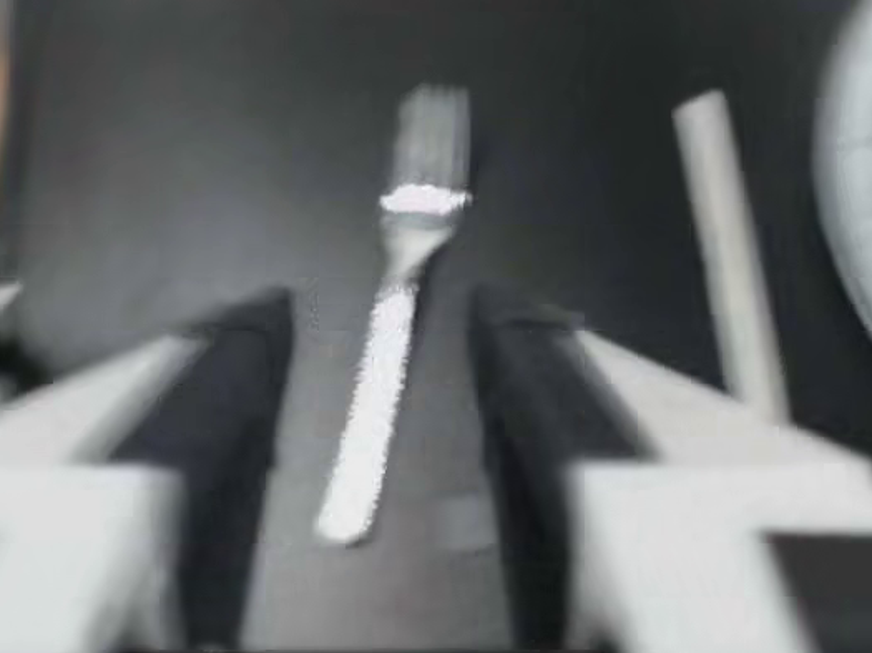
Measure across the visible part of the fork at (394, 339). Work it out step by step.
Physical size: about 19.1 cm
Edges: (351, 543), (449, 88)
Apparent size = sqrt((449 - 351)^2 + (543 - 88)^2) = 465 px
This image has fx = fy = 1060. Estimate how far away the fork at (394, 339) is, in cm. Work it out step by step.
Depth = focal length * physical size / apparent size = 1060 * 19.1 / 465 = 43.5 cm
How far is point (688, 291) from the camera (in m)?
0.389
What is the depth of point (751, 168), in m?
0.397
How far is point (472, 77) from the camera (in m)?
0.444
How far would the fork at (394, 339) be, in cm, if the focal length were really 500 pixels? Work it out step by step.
Depth = focal length * physical size / apparent size = 500 * 19.1 / 465 = 20.5 cm
